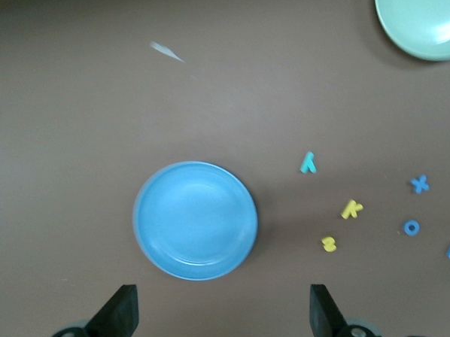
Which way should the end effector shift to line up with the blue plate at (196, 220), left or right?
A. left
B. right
A
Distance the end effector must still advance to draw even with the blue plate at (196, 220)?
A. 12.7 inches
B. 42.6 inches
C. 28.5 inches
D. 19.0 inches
A
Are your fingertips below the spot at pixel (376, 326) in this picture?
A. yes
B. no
B
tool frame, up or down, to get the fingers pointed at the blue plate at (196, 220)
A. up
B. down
B
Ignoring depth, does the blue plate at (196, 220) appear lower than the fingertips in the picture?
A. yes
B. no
B
